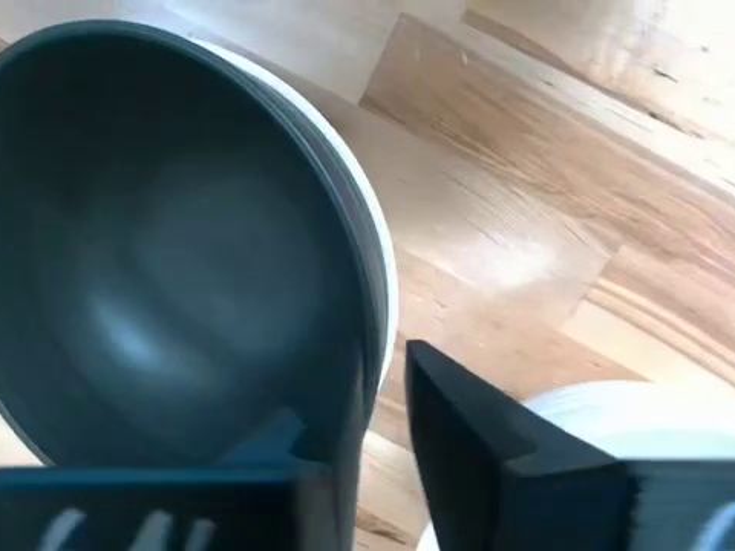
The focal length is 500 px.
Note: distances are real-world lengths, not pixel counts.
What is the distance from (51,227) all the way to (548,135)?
183 millimetres

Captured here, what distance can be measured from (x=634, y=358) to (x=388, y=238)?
0.115 meters

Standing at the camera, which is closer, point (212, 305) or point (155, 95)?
point (155, 95)

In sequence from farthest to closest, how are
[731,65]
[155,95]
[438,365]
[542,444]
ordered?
1. [731,65]
2. [155,95]
3. [438,365]
4. [542,444]

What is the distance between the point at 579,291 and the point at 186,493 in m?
0.198

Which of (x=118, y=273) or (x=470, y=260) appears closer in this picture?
(x=118, y=273)

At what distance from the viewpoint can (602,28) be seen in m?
0.179

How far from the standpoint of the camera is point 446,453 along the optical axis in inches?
3.07

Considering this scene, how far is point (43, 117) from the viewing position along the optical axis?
5.58 inches

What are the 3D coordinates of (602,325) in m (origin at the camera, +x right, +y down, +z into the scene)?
(0.096, 0.021, 0.209)

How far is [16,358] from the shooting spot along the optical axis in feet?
0.523

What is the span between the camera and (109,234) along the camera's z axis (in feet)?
0.573

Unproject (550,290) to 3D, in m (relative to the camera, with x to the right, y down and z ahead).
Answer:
(0.075, 0.006, 0.208)

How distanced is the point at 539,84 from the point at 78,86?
15.5 cm

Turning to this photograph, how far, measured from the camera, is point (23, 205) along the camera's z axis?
15.6cm

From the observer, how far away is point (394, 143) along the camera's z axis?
0.200 m

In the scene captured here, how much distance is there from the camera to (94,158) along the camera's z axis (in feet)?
0.523

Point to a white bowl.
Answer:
(391,280)
